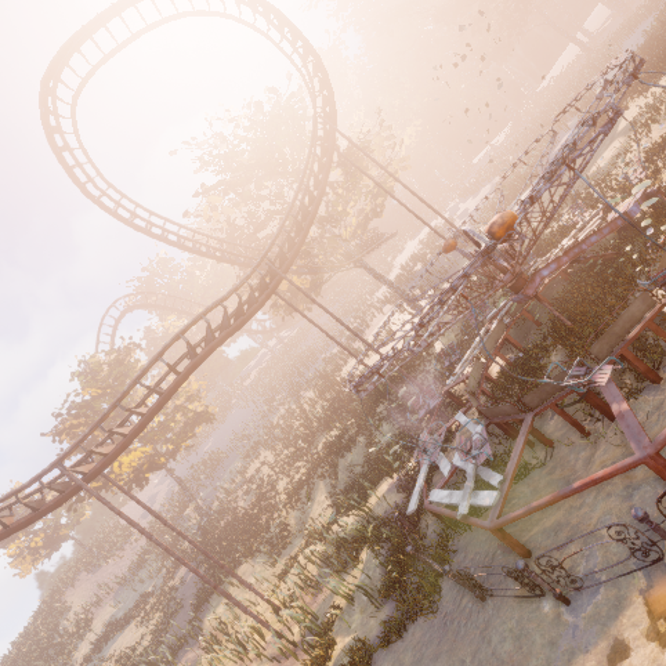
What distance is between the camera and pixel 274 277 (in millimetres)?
20575

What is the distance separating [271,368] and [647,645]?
209ft

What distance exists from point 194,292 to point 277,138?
158 ft

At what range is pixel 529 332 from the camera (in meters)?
15.6

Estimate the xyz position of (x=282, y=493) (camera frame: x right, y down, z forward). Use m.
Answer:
(-3.15, 10.51, 29.66)

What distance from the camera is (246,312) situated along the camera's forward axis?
19.1 metres

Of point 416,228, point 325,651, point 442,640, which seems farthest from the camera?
point 416,228

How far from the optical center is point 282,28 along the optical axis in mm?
21975

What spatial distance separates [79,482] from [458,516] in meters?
12.8

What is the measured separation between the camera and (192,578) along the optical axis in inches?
1211

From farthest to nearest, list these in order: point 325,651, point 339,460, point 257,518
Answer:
point 257,518
point 339,460
point 325,651

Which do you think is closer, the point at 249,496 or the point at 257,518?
the point at 257,518

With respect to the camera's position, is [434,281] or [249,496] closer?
[249,496]

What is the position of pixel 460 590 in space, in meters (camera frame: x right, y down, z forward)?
(2.61, 5.19, 8.85)

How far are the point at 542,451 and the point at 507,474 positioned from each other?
2.37 meters

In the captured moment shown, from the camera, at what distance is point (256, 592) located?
57.1ft

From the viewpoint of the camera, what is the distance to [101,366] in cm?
3461

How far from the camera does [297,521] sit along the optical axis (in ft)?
79.3

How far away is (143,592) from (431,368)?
3178 centimetres

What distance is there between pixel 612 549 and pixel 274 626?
1435 centimetres

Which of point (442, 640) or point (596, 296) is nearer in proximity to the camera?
point (442, 640)

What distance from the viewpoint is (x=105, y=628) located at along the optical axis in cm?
3792

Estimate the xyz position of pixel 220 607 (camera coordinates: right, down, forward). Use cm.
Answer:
(-568, 1414, 2386)
